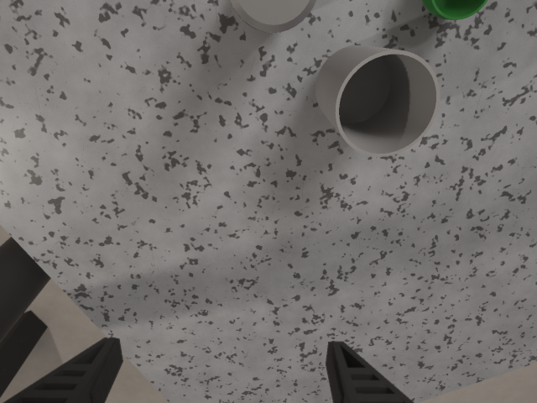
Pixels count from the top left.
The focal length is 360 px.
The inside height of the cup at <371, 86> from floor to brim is 9.3 cm.
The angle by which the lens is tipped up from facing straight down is 26°.
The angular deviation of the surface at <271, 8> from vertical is 90°.
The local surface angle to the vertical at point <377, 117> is 2°.
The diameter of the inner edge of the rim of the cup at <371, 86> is 7.2 cm.
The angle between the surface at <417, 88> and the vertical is 1°.
